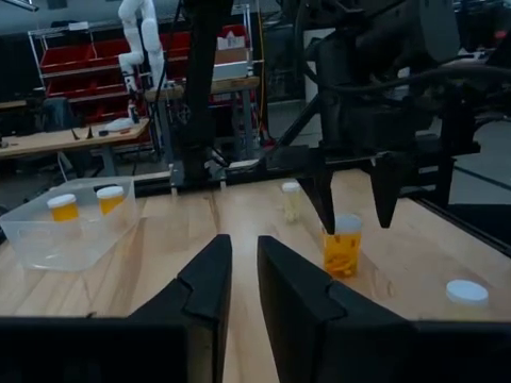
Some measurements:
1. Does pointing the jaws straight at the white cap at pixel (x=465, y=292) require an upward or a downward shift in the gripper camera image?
down
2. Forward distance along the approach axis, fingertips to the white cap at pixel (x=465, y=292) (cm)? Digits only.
12.8
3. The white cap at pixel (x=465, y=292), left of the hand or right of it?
right
